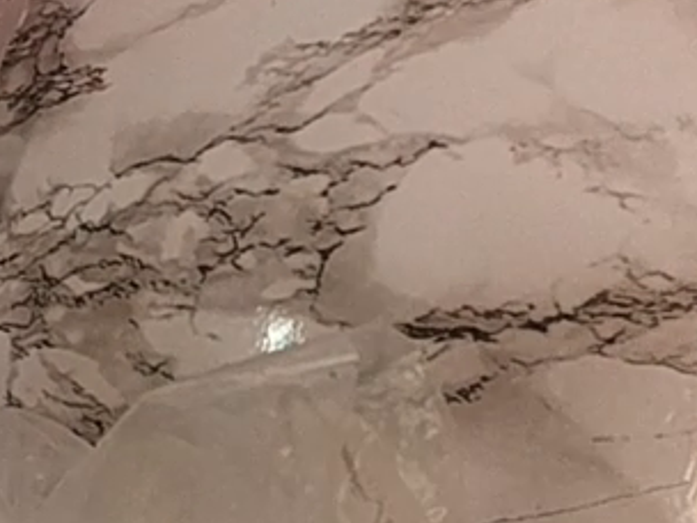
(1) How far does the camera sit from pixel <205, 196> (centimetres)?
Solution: About 23.8 centimetres from the camera.
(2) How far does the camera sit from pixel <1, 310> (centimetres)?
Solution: About 27.5 centimetres from the camera.
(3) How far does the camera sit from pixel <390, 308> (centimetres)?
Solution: About 19.1 centimetres from the camera.
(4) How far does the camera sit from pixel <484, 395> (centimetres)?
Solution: About 17.1 centimetres from the camera.
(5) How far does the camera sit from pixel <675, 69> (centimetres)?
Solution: About 17.5 centimetres from the camera.
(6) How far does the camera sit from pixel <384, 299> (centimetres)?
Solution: About 19.3 centimetres from the camera.
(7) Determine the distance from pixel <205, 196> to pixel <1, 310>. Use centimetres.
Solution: I get 10.1 centimetres.
